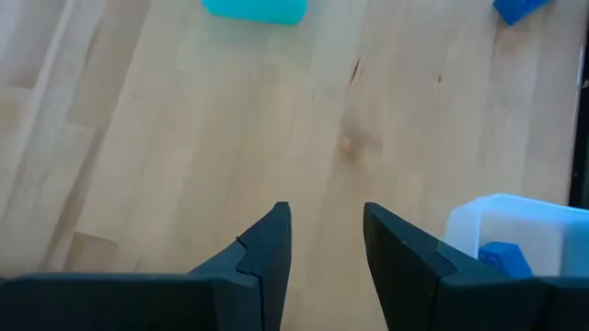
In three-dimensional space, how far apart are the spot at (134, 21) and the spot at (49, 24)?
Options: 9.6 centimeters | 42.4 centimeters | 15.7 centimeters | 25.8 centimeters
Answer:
9.6 centimeters
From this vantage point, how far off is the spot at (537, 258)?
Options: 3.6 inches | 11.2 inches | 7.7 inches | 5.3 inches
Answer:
11.2 inches
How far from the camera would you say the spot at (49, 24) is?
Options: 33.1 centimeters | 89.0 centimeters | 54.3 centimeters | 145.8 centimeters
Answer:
33.1 centimeters
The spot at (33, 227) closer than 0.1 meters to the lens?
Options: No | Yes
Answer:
No
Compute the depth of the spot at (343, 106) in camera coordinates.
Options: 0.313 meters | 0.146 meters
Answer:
0.313 meters
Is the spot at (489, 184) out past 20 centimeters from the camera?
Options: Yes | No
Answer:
Yes
